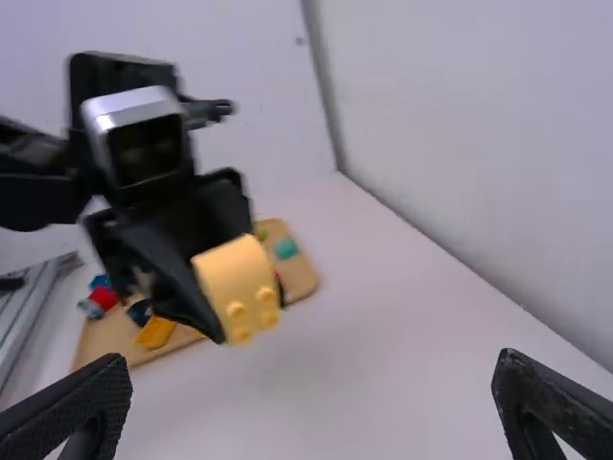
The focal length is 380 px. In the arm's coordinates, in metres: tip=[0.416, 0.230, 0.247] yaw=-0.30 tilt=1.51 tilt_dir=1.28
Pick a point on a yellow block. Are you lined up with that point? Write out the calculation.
Yellow block: pixel (235, 272)
Spot straight below the gripper: below the image
Error right in the image ≈ -0.040 m
Error up in the image ≈ 0.079 m
Image right, in the arm's axes = (cos(yaw), sin(yaw)) = (cos(-0.30), sin(-0.30)) = (0.955, -0.296)
Image up, in the arm's axes = (-sin(yaw), cos(yaw)) = (0.296, 0.955)
Move = error right · image right + error up · image up = -0.040 · (0.955, -0.296) + 0.079 · (0.296, 0.955) = (-0.015, 0.087) m
New position = tip + move = (0.416, 0.230) + (-0.015, 0.087) = (0.401, 0.317) m
Length of the move = √((-0.015)² + 0.087²) = 0.088 m
Lined up (within 0.02 m)? 0.088 ≥ 0.02, so no
